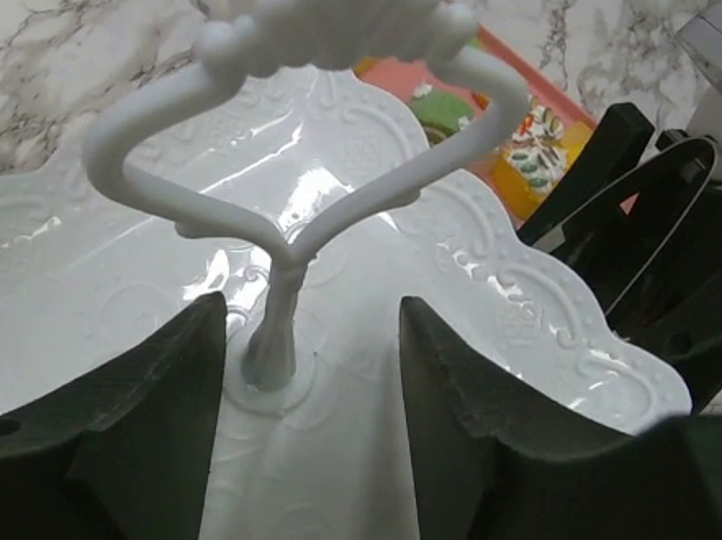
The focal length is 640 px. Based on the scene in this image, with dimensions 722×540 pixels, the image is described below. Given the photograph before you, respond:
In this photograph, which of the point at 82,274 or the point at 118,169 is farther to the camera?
the point at 82,274

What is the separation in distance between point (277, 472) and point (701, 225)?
0.619 ft

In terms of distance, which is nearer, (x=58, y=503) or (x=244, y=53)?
(x=58, y=503)

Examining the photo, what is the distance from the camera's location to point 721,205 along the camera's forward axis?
236 millimetres

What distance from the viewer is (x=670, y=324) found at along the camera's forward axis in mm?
243

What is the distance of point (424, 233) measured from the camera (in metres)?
0.175

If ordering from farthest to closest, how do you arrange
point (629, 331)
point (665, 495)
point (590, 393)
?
1. point (629, 331)
2. point (590, 393)
3. point (665, 495)

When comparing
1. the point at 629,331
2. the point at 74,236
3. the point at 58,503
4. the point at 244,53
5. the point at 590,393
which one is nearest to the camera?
the point at 58,503

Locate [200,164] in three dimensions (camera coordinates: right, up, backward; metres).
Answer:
(-0.045, 0.029, -0.176)

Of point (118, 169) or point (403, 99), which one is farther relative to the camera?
point (403, 99)

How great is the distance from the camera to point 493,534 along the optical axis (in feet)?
0.208

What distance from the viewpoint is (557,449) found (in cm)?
6.8

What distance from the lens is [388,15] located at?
82mm

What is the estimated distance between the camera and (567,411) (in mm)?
85

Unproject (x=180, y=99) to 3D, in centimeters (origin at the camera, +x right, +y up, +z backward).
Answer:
(-2.5, 2.4, -8.7)

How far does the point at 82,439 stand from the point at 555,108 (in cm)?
52.8

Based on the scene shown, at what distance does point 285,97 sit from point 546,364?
101 mm

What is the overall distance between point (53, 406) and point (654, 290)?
23.7 centimetres

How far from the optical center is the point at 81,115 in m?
0.473

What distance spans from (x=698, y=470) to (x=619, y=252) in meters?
0.266

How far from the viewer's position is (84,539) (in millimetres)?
68

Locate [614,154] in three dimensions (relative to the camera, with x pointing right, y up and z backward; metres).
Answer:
(0.106, 0.048, -0.268)
